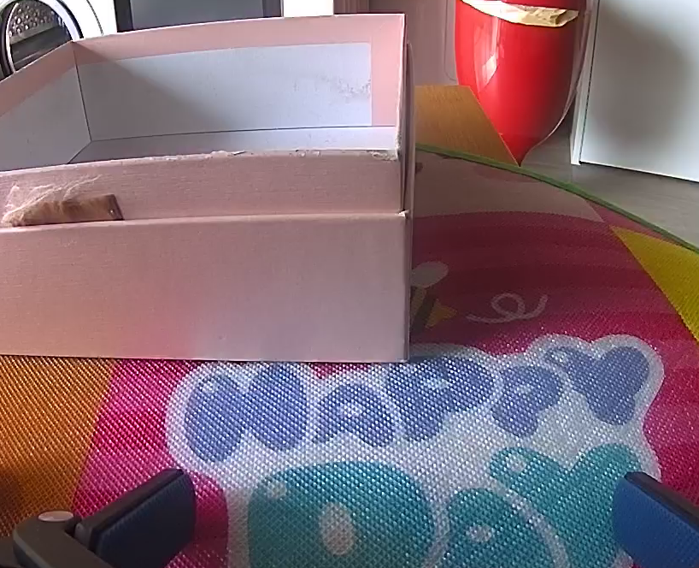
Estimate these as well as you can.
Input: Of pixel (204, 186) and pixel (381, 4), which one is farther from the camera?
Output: pixel (381, 4)
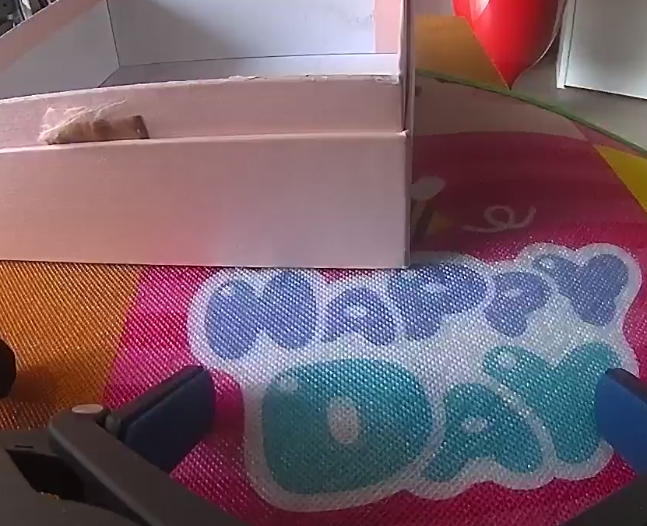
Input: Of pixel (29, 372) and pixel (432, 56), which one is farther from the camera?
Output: pixel (432, 56)
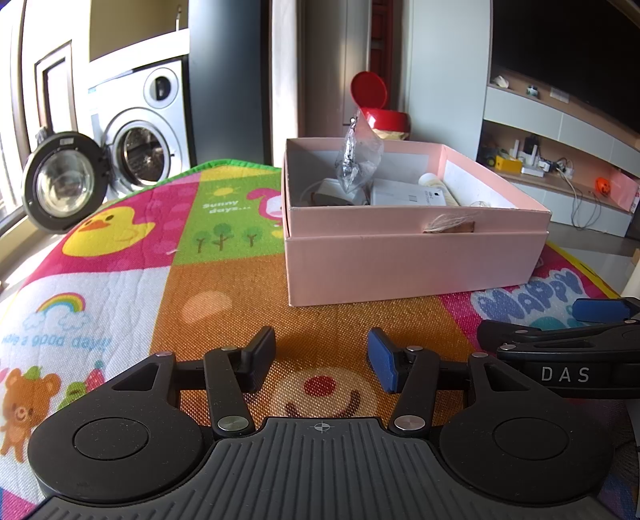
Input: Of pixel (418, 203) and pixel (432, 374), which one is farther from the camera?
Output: pixel (418, 203)
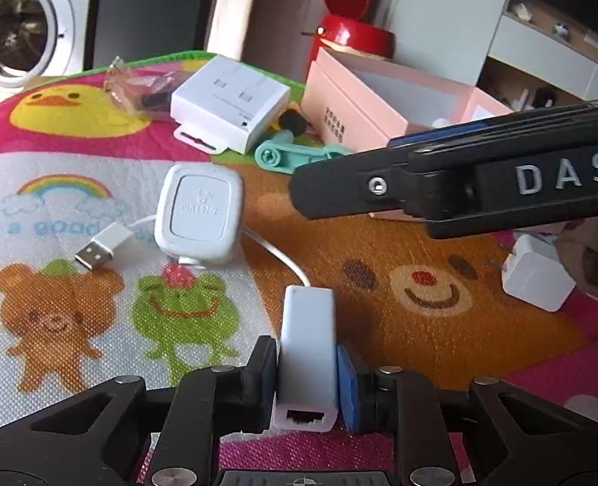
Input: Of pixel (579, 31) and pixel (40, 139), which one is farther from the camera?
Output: pixel (579, 31)
